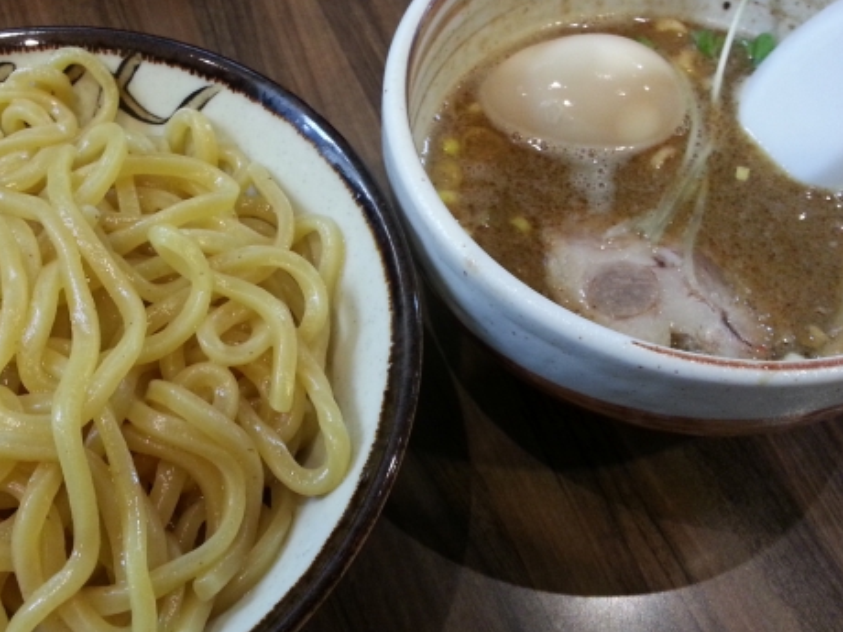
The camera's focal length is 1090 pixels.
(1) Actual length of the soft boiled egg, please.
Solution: ~5.2 cm
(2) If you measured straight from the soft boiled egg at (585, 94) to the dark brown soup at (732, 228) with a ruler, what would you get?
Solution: ~5.0 cm
